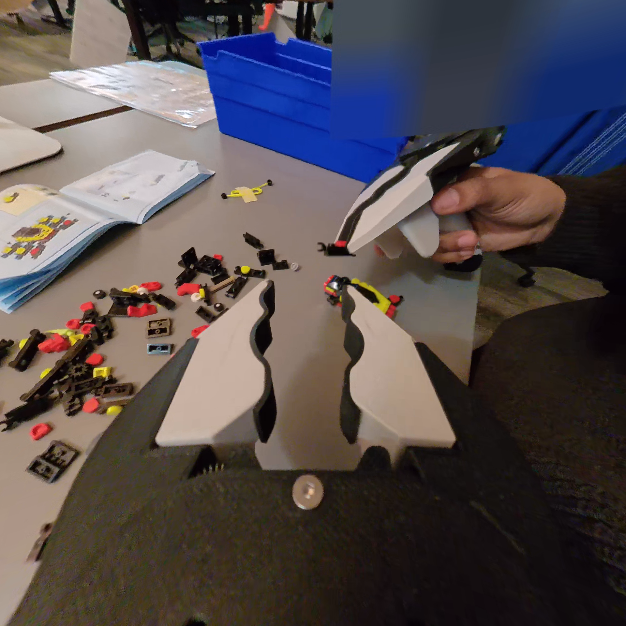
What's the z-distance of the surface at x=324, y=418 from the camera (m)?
roughly 0.183 metres
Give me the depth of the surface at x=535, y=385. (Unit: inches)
roughly 6.9 inches
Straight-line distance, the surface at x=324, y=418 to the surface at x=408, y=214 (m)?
roughly 0.148 metres
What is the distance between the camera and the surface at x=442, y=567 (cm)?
roughly 4.1 centimetres
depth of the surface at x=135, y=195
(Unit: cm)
roughly 28.8 centimetres
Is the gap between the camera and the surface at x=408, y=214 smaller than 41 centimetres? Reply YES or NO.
YES
